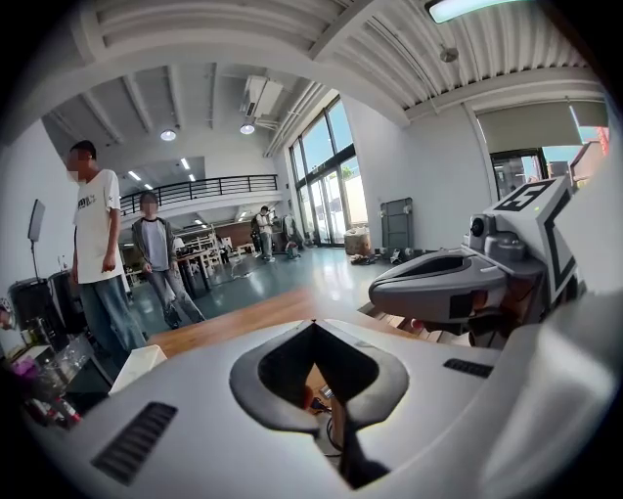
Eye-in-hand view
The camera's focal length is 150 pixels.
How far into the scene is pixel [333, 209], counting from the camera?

approx. 4.36 metres

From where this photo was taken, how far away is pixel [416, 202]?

approx. 2.17 metres

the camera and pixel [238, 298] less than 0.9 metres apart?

no

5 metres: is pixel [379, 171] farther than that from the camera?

no

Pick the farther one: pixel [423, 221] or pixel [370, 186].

pixel [370, 186]

